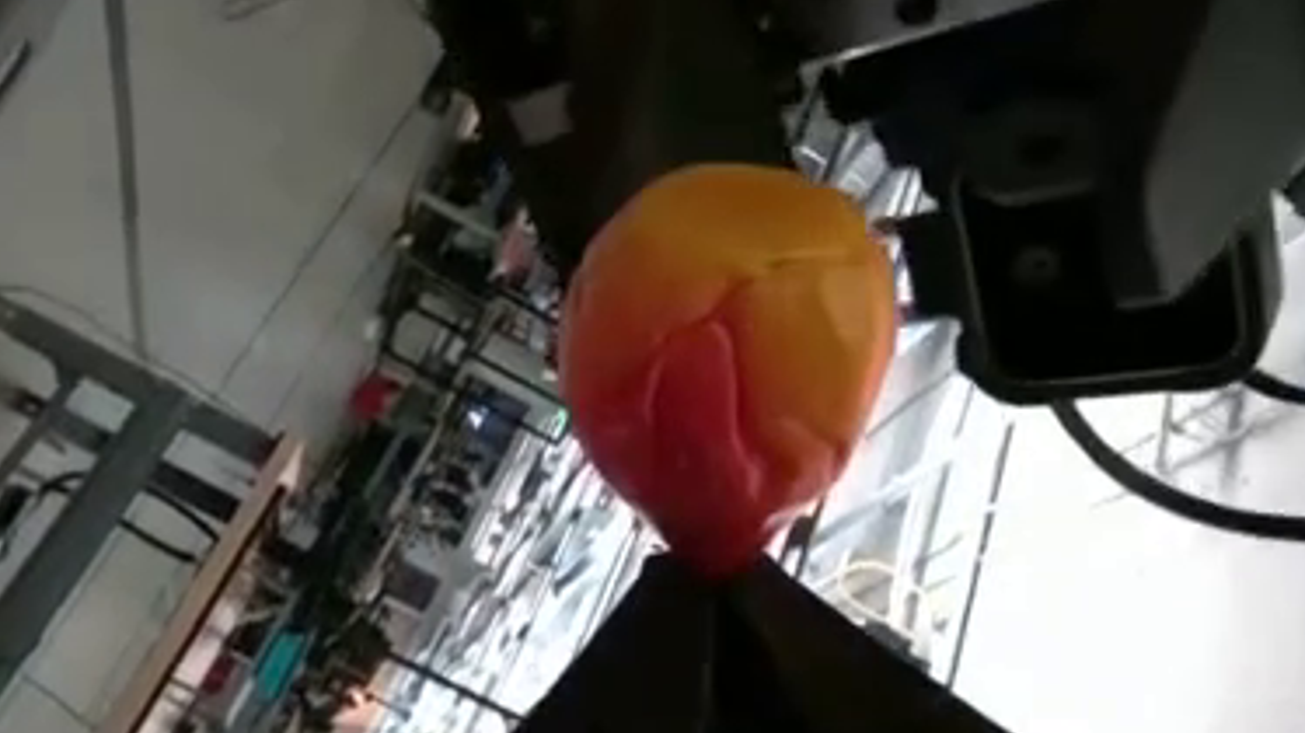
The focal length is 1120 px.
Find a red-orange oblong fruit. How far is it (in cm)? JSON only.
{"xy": [727, 347], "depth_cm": 10.1}
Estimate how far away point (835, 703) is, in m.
0.072
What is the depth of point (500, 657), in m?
4.934
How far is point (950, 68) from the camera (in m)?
0.185
